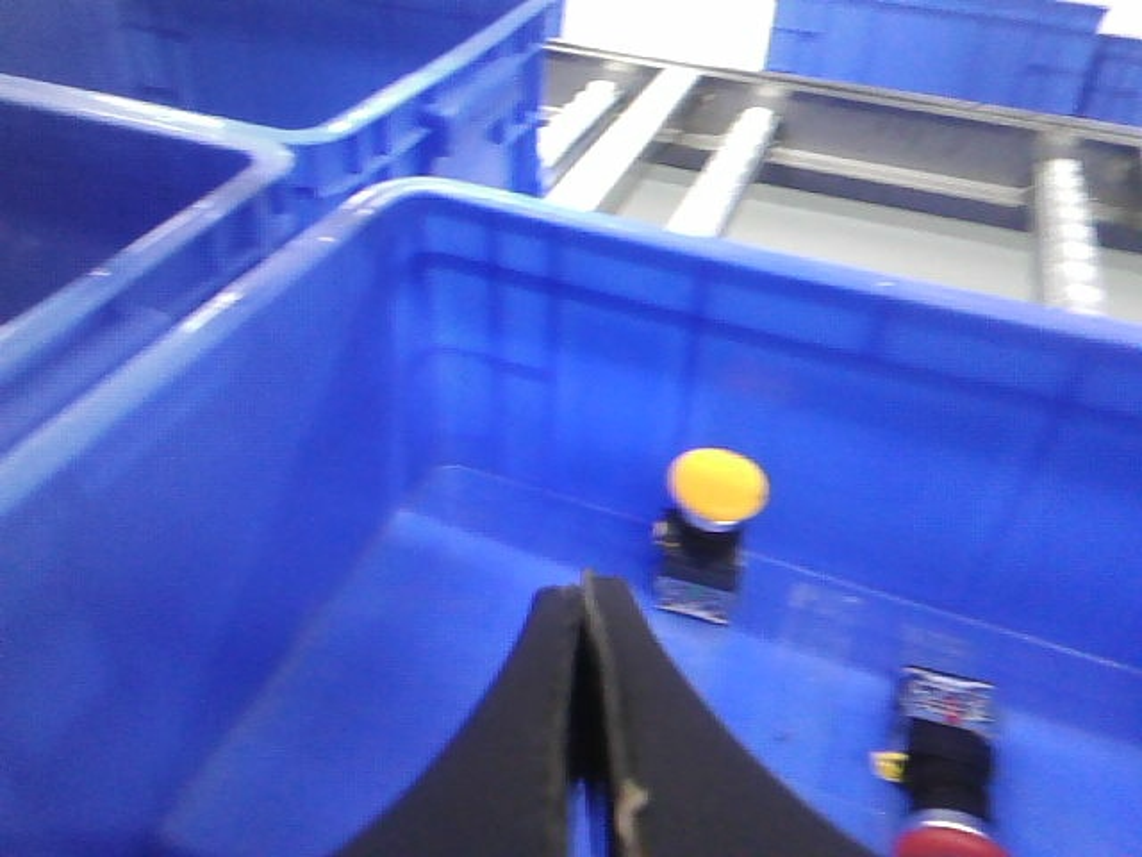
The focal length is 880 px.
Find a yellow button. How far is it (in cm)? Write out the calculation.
Position in the image: (719, 486)
Endpoints: (668, 486), (768, 486)
Size in pixels = 768 - 668 = 100 px
Physical size: about 4.0 cm
Distance = focal length * physical size / size in pixels = 880 * 4.0 / 100 = 35.2 cm
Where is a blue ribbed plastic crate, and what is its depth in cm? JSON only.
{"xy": [993, 52], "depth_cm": 116.7}
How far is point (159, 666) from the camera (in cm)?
29.7
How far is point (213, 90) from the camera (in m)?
0.77
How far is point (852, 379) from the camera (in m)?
0.35
